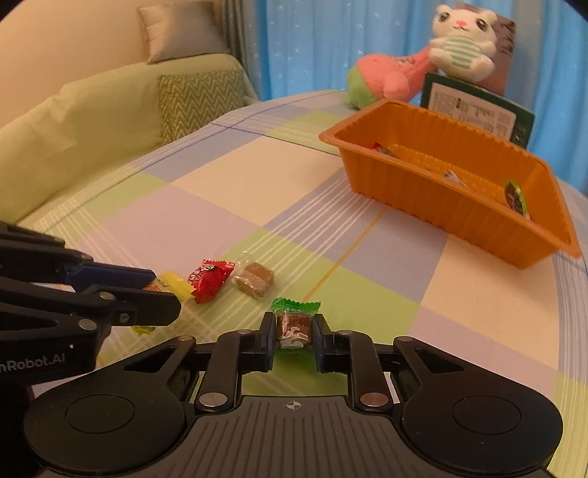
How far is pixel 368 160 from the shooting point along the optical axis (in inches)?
9.22

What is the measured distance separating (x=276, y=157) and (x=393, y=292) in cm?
23.7

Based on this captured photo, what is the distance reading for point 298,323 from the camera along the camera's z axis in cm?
13.0

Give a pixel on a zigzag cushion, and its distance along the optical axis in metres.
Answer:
(200, 99), 1.001 metres

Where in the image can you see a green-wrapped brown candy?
[294,325]

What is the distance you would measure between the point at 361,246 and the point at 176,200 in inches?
7.68

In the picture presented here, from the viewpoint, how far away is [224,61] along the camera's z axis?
1099mm

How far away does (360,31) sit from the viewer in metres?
0.689

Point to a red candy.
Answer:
(209, 279)

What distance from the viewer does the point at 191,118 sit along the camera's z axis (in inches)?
40.03

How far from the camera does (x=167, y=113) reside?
100.3 cm

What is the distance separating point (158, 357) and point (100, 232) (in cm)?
23.4

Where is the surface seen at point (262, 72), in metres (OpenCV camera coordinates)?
(-0.158, -0.941, 1.200)

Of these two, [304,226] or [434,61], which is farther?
[434,61]

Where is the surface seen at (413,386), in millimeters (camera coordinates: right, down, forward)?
(33, 37, 65)

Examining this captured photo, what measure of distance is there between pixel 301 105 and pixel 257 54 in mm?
957

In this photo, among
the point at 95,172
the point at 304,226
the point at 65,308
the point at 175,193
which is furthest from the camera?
the point at 95,172

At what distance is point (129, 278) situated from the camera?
0.446 feet

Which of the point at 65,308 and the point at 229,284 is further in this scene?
the point at 229,284

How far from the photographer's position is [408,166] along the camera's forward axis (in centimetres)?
20.4

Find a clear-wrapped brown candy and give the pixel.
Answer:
(255, 281)
